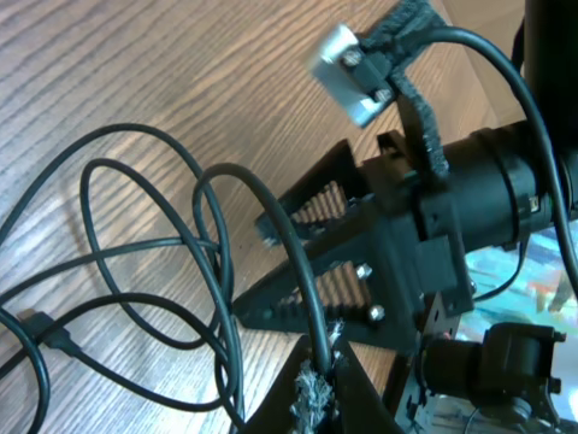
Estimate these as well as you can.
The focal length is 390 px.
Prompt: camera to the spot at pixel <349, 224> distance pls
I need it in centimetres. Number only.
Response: 15.5

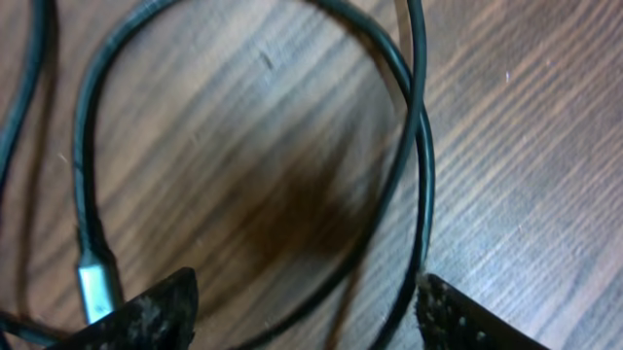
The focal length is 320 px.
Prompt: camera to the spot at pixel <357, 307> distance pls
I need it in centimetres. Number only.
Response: 12.2

